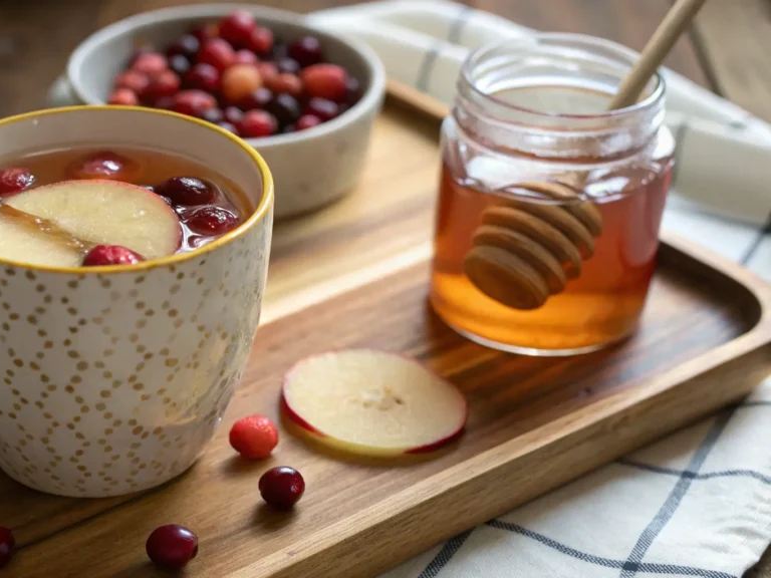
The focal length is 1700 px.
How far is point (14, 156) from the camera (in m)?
0.485
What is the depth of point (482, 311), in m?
0.551
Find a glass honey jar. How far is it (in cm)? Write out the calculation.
Location: (550, 198)
Opposite edges: (531, 352), (565, 34)
Apparent size = sqrt((565 - 531)^2 + (352 - 34)^2) = 320 px
Physical size ≈ 10.1 cm
Depth = focal length * physical size / apparent size = 1700 * 10.1 / 320 = 53.7 cm
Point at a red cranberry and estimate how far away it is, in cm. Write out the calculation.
Location: (102, 167)
Opposite edges: (65, 170), (139, 166)
Apparent size = sqrt((139 - 65)^2 + (170 - 166)^2) = 74 px
Physical size ≈ 2.1 cm
Depth = focal length * physical size / apparent size = 1700 * 2.1 / 74 = 48.2 cm
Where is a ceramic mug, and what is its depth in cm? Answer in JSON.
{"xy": [67, 326], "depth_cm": 42.5}
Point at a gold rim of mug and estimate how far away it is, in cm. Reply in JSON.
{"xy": [102, 269], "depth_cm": 41.8}
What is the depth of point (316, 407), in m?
0.510
